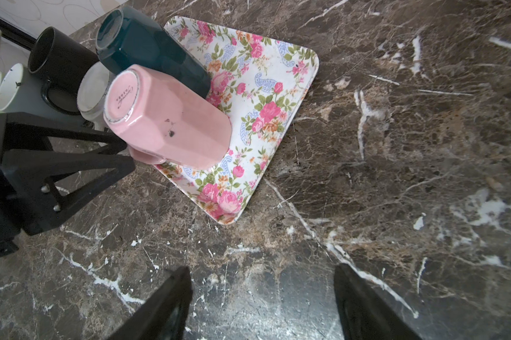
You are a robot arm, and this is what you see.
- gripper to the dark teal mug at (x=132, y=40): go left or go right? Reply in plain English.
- Left, judging by the image.
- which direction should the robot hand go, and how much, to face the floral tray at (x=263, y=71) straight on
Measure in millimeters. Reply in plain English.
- 2 millimeters right and 73 millimeters up.
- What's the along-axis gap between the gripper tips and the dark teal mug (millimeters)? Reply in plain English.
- It's 170 millimeters.
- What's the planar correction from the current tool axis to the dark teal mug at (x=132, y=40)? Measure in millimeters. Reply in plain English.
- It's 131 millimeters left and 103 millimeters up.
